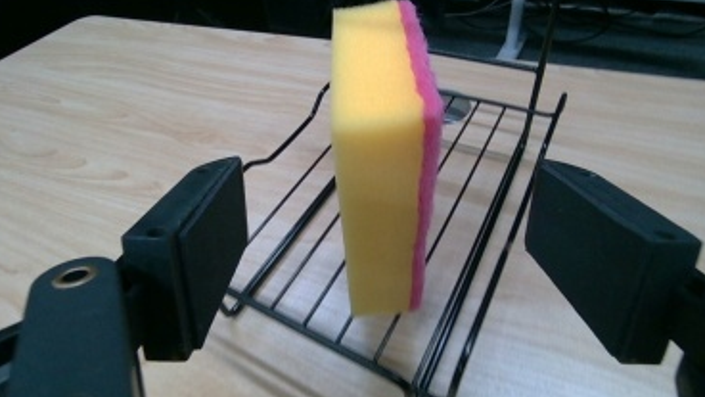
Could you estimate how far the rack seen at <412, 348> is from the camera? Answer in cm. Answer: Roughly 20.3cm.
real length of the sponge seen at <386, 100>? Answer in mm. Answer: Best guess, 123mm.
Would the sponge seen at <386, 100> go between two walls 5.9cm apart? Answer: Yes
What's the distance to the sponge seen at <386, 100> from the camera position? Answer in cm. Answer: Looks like 11.0cm.
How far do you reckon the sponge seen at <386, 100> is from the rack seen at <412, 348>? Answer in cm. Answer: Around 14.2cm.
